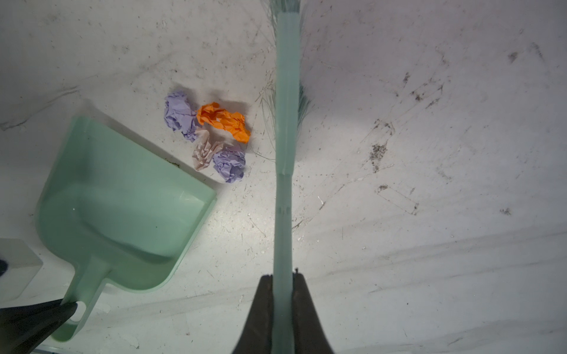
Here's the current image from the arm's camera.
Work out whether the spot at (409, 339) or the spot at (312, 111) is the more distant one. the spot at (409, 339)
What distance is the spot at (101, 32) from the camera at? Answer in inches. approximately 7.1 inches
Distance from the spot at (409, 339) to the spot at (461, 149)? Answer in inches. approximately 9.0 inches
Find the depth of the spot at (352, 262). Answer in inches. approximately 9.1 inches
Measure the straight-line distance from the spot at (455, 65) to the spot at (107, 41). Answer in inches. approximately 12.6 inches
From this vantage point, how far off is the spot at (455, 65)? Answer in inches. approximately 7.2 inches
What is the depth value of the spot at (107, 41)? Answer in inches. approximately 7.1 inches
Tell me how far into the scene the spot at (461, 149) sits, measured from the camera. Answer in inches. approximately 7.9 inches
